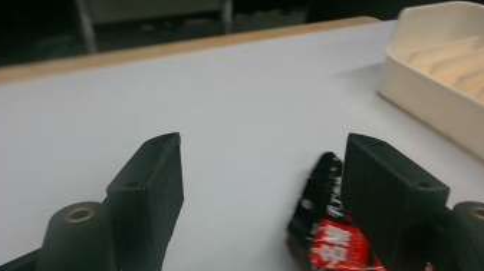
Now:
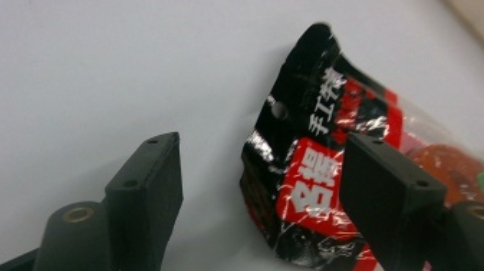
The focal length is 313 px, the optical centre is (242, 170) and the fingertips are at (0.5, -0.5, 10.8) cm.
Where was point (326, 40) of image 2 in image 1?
[334, 161]
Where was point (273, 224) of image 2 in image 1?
[310, 270]
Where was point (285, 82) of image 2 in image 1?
[310, 187]
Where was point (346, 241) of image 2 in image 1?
out of view
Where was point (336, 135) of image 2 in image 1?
[348, 216]
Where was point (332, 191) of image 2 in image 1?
[347, 248]
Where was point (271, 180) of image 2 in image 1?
[305, 244]
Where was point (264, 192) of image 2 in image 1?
[302, 250]
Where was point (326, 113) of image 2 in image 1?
[339, 204]
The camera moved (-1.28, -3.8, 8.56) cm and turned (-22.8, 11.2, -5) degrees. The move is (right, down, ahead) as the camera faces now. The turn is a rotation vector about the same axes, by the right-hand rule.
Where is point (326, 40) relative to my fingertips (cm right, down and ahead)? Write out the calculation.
In image 1: (334, 161)
Lens distortion: small
Without the rotation = (334, 161) rotated by (22.8, -11.2, 5) degrees = (281, 37)
Disparity in x = 281 - 326 = -45 px
Pixels from centre = 281 - 242 = 39 px
Depth = (focal length × move right - pixels from centre × move ahead) / disparity = (313 × (-1.28) - 39 × 8.56) / (-45) = (-400.64 - 333.84) / (-45) = -734.48 / (-45) = 16.3 cm
Right of the camera = (x - centre x) × depth / focal length = (326 - 242) × 16.3 / 313 = 4.4 cm
Down from the camera = (y - centre y) × depth / focal length = (40 - 170) × 16.3 / 313 = -6.8 cm
Offset = (right, down, depth) - fingertips = (4.4, -6.8, 16.3) - (0.5, -0.5, 10.8) = (3.9, -6.3, 5.5) cm
Between the fingers? no
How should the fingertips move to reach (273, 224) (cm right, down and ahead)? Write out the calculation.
In image 1: (310, 270)
Lens distortion: small
Without the rotation = (310, 270) rotated by (22.8, -11.2, 5) degrees = (242, 144)
Disparity in y = 144 - 224 = -80 px
Pixels from centre = 144 - 170 = -26 px
Depth = (focal length × move down - pixels from centre × move ahead) / disparity = (313 × (-3.8) - (-26) × 8.56) / (-80) = (-1189.4 - (-222.56)) / (-80) = -966.84 / (-80) = 12.1 cm
Right of the camera = (x - centre x) × depth / focal length = (273 - 242) × 12.1 / 313 = 1.2 cm
Down from the camera = (y - centre y) × depth / focal length = (224 - 170) × 12.1 / 313 = 2.1 cm
Offset = (right, down, depth) - fingertips = (1.2, 2.1, 12.1) - (0.5, -0.5, 10.8) = (0.7, 2.6, 1.3) cm
Between the fingers? no
